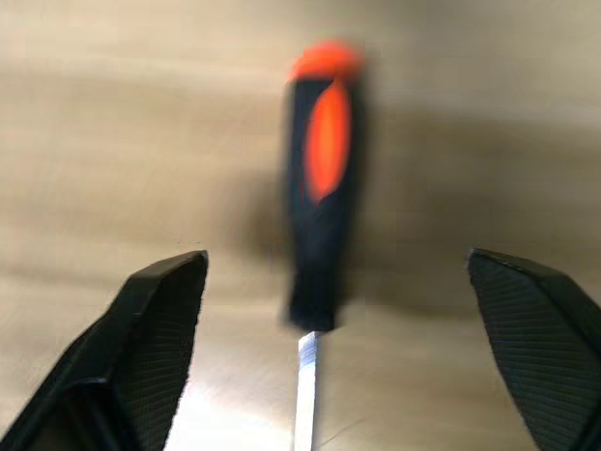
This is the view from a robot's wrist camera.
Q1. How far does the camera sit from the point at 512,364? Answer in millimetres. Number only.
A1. 80

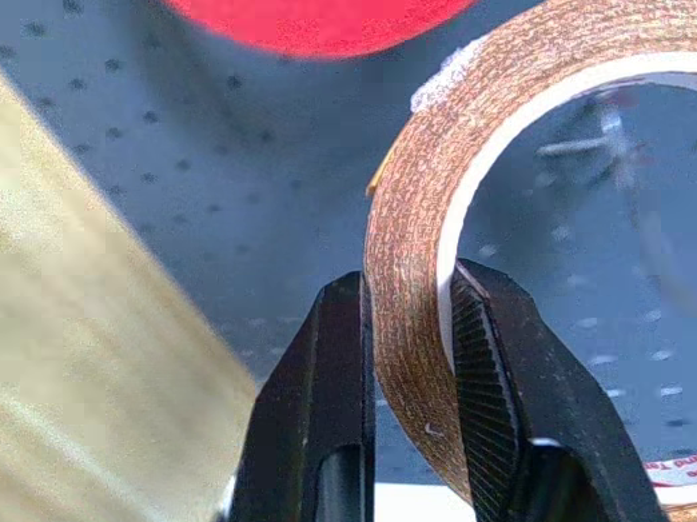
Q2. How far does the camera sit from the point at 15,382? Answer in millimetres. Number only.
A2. 235

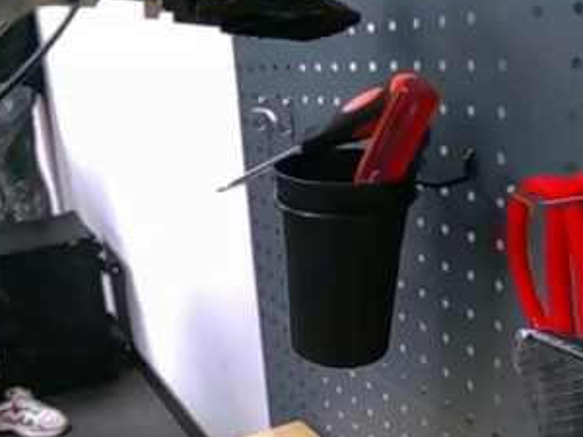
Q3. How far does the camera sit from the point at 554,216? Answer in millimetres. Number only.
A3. 333

